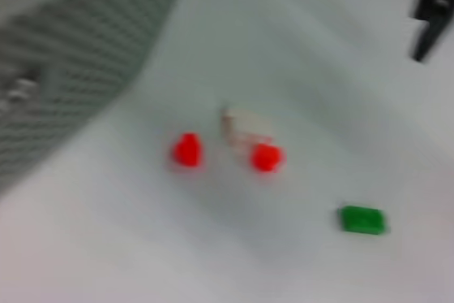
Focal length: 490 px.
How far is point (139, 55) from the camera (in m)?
0.29
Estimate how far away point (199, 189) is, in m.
0.31
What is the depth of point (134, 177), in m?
0.30
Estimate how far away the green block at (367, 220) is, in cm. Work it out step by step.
Real size ~ 3.2 cm
Edge pixels: (340, 217), (385, 223)
Size in pixels = sqrt((385 - 340)**2 + (223 - 217)**2) = 45 px
Distance from the camera = focal length * real size / size in pixels = 490 * 3.2 / 45 = 34.8 cm
